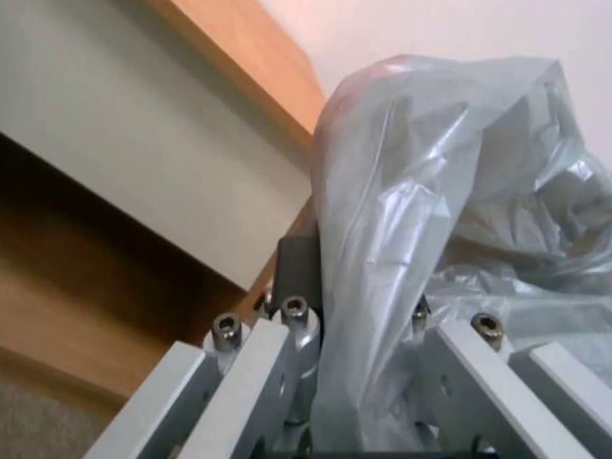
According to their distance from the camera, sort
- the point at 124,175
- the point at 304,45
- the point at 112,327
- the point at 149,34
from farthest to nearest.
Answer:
the point at 304,45 > the point at 112,327 > the point at 124,175 > the point at 149,34

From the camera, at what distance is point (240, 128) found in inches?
11.56

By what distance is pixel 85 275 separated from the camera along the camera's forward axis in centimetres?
50.1

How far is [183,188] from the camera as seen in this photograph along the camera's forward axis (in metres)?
0.313

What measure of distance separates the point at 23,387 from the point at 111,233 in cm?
21.7

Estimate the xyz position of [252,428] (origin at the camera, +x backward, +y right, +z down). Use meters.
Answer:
(-0.070, -0.011, 0.031)

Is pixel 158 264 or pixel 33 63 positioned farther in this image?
pixel 158 264

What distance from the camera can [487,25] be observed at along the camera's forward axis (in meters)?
0.607

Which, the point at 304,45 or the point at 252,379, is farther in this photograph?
the point at 304,45

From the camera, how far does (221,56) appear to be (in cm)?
25.2

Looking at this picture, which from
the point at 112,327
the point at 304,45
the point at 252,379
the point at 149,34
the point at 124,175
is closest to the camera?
the point at 252,379

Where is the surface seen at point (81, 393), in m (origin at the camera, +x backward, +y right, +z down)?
(-0.427, -0.285, 0.156)

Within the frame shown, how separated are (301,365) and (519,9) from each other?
713 mm

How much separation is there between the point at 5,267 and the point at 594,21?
100.2 centimetres

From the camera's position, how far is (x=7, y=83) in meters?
0.257

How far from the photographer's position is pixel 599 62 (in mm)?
658

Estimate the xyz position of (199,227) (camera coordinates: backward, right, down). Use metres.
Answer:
(-0.334, -0.105, -0.002)

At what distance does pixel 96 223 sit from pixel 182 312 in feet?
0.598

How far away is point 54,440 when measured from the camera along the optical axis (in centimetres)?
41.8

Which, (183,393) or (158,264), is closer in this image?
(183,393)

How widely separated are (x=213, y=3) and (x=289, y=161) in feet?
0.465

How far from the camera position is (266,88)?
0.271 meters

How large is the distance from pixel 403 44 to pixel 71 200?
0.607 meters
